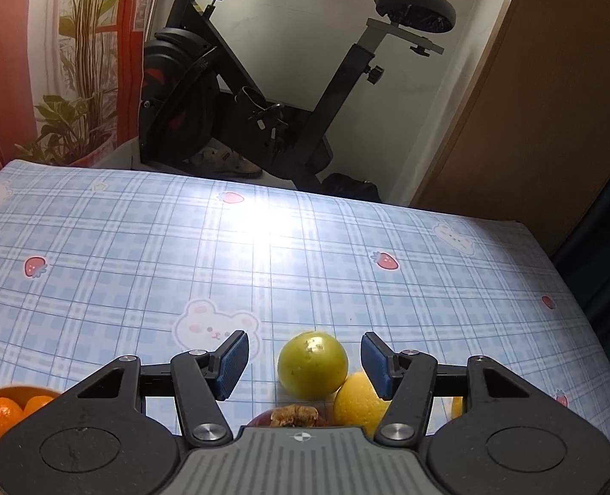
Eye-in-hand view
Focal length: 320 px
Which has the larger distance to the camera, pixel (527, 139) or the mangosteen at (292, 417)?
pixel (527, 139)
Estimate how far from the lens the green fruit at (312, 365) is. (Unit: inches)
7.3
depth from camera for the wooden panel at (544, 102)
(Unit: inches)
14.5
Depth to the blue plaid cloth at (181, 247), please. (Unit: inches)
10.9
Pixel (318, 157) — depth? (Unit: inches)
37.6
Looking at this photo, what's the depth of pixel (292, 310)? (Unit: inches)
10.2
